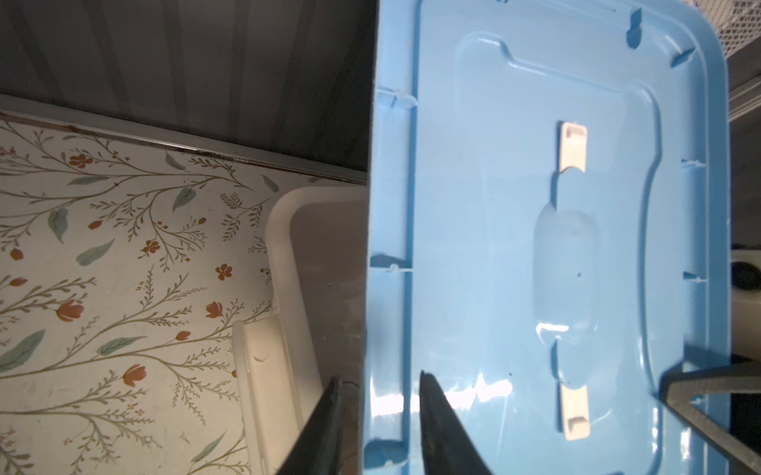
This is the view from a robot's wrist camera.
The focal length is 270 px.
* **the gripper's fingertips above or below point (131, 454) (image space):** above
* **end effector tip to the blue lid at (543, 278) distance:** 11 centimeters
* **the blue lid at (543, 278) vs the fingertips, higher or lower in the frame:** higher
